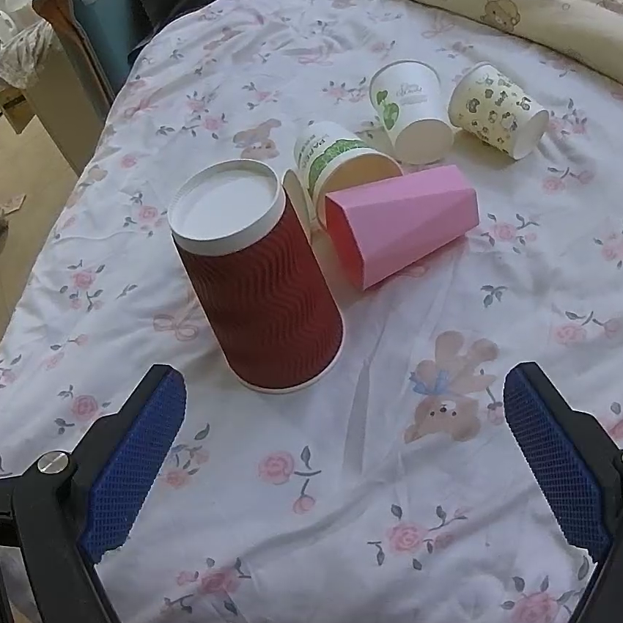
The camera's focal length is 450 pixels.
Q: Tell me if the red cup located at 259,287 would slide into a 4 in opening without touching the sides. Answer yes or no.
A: Yes.
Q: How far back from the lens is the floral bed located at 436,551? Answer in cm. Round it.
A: 18 cm.
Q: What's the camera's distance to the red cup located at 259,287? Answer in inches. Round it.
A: 9 in.
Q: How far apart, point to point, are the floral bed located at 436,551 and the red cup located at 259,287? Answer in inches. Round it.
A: 6 in.
